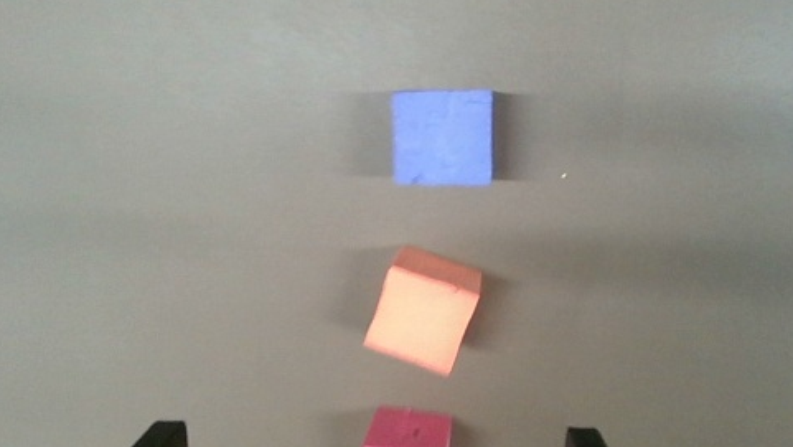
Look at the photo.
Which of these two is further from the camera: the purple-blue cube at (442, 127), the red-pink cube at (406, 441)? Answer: That's the red-pink cube.
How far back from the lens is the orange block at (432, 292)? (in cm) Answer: The orange block at (432, 292) sits about 42.2 centimeters away.
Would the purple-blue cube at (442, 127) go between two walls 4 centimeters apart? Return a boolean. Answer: False
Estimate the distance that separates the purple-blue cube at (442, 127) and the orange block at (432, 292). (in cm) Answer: 10.8 centimeters or so.
